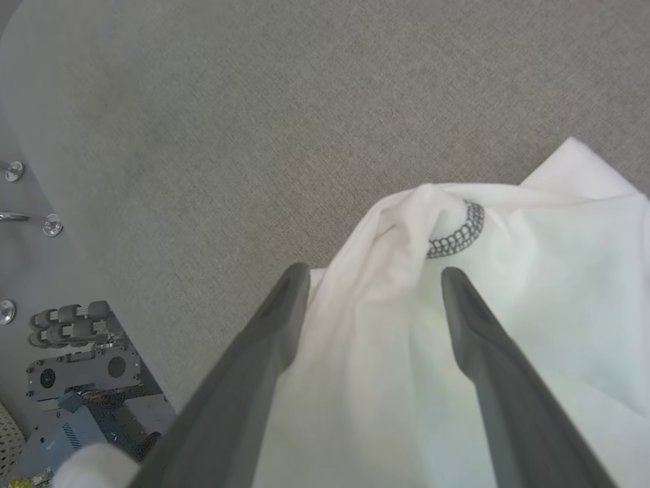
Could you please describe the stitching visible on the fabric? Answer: It is dark, looped stitching that looks like a row of small chain links.
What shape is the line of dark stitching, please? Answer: A curved arc
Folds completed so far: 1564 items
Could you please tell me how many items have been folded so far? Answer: 1564 items
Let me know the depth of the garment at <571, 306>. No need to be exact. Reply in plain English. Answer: Seen from the camera, the garment at <571, 306> lies at a depth of 109 mm.
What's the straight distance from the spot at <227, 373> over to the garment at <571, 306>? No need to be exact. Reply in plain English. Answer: As the crow flies, the spot at <227, 373> to the garment at <571, 306> is 114 mm.
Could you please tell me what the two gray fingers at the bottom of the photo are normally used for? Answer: They are normally used for gripping and picking up objects.
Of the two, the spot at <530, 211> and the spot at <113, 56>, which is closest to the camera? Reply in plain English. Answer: In this photo, of the spot at <530, 211> and the spot at <113, 56>, the one closer to the camera is the spot at <530, 211>.
